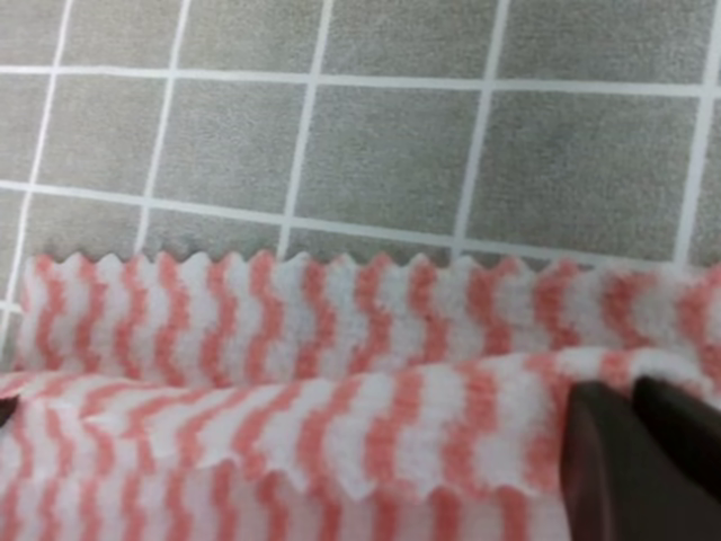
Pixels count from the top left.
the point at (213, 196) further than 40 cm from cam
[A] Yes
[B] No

[B] No

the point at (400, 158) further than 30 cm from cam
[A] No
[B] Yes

[A] No

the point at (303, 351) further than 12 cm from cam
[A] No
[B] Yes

[B] Yes

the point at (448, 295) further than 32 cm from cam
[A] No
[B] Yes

[A] No

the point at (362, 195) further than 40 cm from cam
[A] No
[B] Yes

[A] No

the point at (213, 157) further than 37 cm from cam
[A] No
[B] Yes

[A] No

